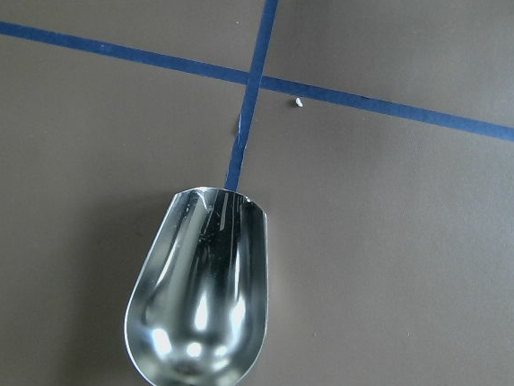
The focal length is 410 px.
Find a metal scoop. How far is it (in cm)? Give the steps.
Position in the image: (196, 318)
Opposite edges: (127, 309), (266, 309)
Apparent size = 266 - 127 = 139 px
Actual size ≈ 9.9 cm
Depth = focal length * actual size / apparent size = 410 * 9.9 / 139 = 29.2 cm
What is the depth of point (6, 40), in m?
0.331
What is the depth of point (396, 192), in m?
0.328
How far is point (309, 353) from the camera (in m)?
0.328
